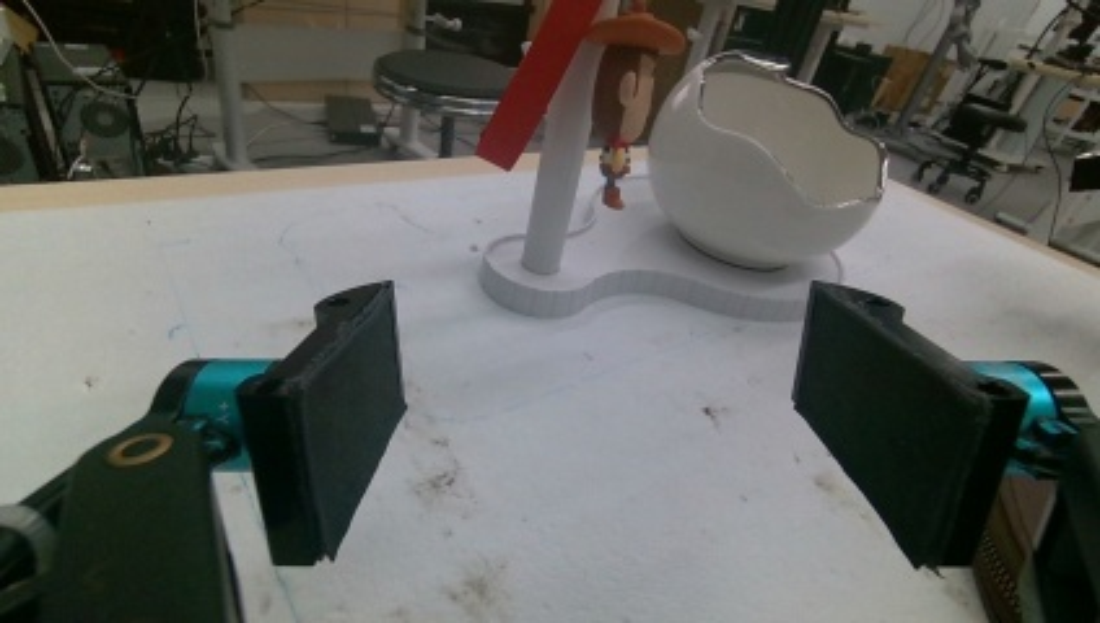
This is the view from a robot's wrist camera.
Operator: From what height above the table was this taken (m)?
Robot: It's 0.150 m up.
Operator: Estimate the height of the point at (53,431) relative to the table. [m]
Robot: Its height is 0.000 m.
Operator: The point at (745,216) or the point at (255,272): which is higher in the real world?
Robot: The point at (745,216) is higher.
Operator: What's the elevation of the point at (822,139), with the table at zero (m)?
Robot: Its height is 0.088 m.
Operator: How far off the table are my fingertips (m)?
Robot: The tips are 0.087 m up.
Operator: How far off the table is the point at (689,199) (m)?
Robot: It's 0.053 m up.
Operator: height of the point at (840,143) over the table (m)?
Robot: It's 0.089 m up.
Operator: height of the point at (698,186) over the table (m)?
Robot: It's 0.063 m up.
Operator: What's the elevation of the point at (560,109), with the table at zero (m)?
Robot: Its height is 0.094 m.
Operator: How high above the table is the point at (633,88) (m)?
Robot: It's 0.112 m up.
